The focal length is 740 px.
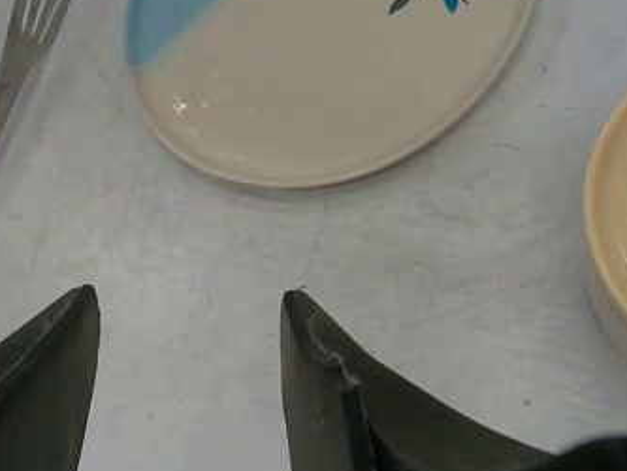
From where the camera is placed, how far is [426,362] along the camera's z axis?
12.10 inches

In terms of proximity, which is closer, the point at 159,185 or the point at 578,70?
the point at 578,70

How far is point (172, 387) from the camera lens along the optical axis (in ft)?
1.103

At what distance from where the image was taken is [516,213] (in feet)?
1.031

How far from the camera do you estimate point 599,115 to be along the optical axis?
0.317 m

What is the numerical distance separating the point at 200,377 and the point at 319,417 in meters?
0.244

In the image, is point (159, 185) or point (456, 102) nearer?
point (456, 102)

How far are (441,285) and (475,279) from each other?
0.014m

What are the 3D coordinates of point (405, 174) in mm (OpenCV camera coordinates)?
(40, -27, 333)

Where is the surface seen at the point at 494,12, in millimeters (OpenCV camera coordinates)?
(79, -99, 335)

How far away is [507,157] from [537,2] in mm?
74

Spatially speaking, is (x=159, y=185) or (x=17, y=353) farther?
(x=159, y=185)

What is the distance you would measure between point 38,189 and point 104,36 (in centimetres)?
9.6

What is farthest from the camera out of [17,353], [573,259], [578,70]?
[578,70]

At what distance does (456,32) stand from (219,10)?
12.4 cm

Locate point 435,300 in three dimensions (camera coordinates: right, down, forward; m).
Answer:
(0.049, 0.027, 0.314)

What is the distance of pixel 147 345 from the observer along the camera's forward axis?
0.346 m

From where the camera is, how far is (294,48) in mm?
361

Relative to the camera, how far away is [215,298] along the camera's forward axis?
343mm

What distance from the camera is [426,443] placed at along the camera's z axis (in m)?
0.075

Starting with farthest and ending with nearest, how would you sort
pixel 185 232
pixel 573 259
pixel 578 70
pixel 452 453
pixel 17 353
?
pixel 185 232 > pixel 578 70 > pixel 573 259 > pixel 17 353 > pixel 452 453

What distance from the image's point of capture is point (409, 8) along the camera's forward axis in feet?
1.144

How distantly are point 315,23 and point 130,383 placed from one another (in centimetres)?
19.5
